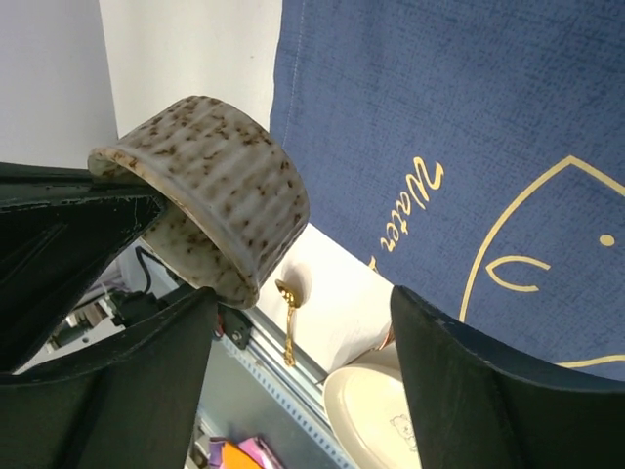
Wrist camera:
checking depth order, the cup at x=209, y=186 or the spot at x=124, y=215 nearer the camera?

the cup at x=209, y=186

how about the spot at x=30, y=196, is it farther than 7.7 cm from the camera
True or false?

true

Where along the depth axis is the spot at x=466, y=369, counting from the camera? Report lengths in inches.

2.9 in

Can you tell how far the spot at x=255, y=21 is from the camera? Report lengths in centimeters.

30.5 cm

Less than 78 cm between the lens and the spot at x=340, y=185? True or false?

true

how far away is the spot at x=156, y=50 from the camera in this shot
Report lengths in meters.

0.414 m

